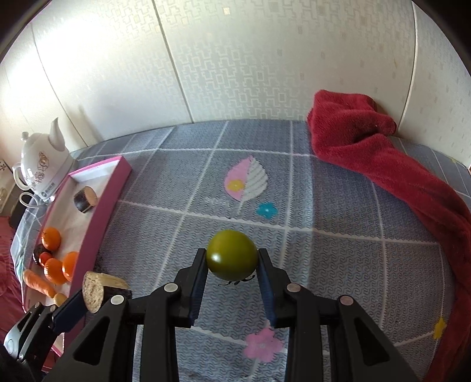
The horizontal direction the green round fruit at pixel (231, 254) must move in the image to reach the red towel at pixel (349, 133) is right.
The horizontal direction the patterned grey cloth at pixel (339, 234) must move in the image to reach the green round fruit at pixel (231, 254) is left.
Pushing the green round fruit at pixel (231, 254) to the red towel at pixel (349, 133) moves it, in depth from the camera, farther
the on-screen vertical direction for getting the red towel at pixel (349, 133) to the green round fruit at pixel (231, 254) is down
